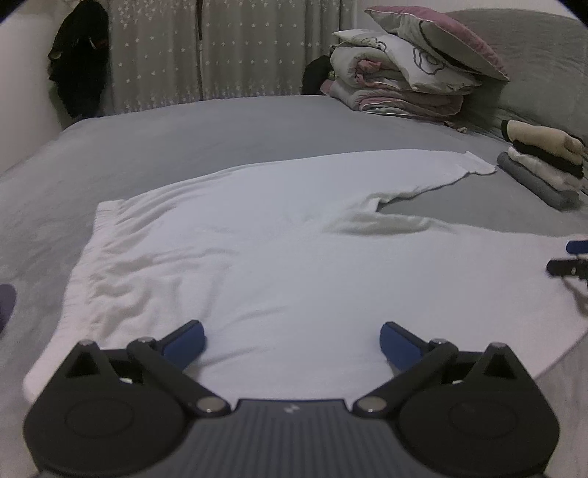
Q: Depth of pixel (214, 97) from the viewer?
A: Around 1946 mm
Q: How far back from the lens is pixel (274, 88)?
A: Around 1992 mm
Q: Quick one: depth of pixel (348, 178)?
A: Around 323 mm
Q: Pixel (440, 234) — depth?
A: Around 230 mm
